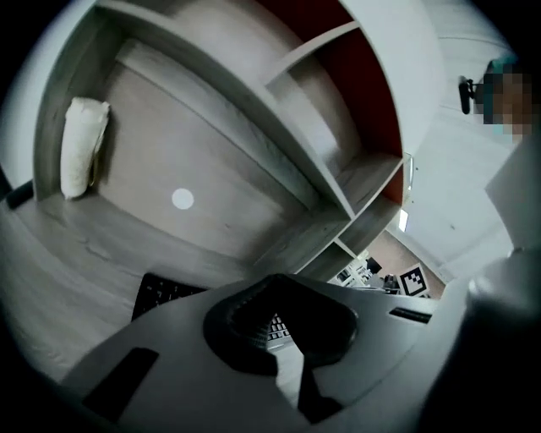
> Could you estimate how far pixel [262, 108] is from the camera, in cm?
The depth is 12.0 cm.
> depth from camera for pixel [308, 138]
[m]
Depth: 0.261 m.
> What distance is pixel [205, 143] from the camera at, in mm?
It's roughly 208 mm from the lens.
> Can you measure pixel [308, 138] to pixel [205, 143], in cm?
roughly 22.1 cm
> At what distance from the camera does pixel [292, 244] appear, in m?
Roughly 0.366 m.
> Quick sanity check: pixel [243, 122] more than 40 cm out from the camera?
nope
